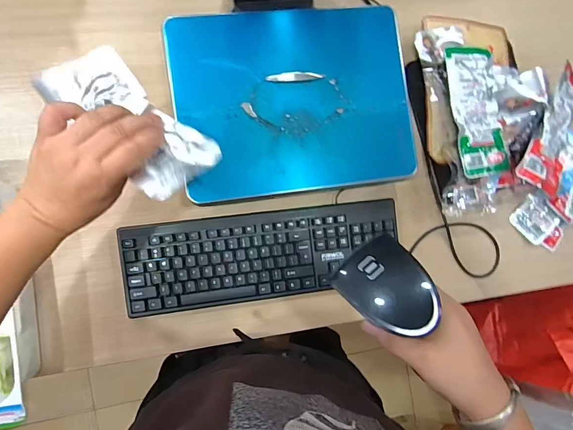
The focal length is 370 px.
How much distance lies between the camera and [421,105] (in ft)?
2.104

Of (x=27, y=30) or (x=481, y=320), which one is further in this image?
(x=481, y=320)

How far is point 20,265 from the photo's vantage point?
330 mm

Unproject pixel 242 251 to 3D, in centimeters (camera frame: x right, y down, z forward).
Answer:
(-6.8, 5.8, 57.3)

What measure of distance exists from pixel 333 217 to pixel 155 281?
0.291 meters

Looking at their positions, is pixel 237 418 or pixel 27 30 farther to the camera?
pixel 27 30

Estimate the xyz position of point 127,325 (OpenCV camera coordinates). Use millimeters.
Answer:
(-245, 173, 567)

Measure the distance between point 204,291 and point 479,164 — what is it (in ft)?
1.571

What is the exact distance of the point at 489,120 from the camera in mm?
599

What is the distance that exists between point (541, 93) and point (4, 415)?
2.932 feet

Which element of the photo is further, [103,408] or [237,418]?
[103,408]

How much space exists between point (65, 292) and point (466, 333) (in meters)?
0.553

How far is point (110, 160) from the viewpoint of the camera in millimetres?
327

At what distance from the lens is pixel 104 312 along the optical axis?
22.13 inches

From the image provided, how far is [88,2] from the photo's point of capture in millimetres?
607

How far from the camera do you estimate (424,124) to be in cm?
64.0

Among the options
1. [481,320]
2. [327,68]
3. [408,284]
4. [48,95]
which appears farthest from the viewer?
[481,320]

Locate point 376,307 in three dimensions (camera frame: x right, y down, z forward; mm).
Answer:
(75, 77, 301)

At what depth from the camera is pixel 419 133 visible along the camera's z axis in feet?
2.133

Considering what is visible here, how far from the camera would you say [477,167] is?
0.587m

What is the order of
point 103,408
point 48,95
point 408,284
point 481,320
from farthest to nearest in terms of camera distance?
point 103,408 > point 481,320 > point 48,95 > point 408,284

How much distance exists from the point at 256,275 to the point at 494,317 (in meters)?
0.749

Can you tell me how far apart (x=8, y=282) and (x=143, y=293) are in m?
0.240
